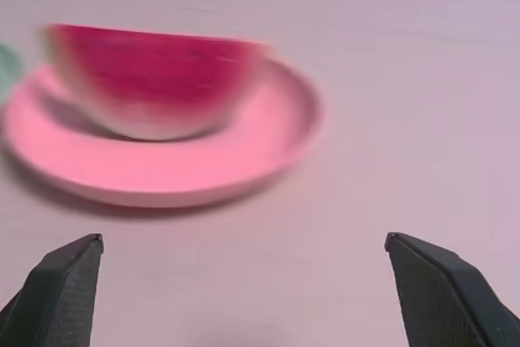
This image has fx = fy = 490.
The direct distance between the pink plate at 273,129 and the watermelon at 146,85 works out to 92 mm.
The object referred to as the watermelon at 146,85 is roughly 108 mm long.
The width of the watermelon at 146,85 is 61 mm.
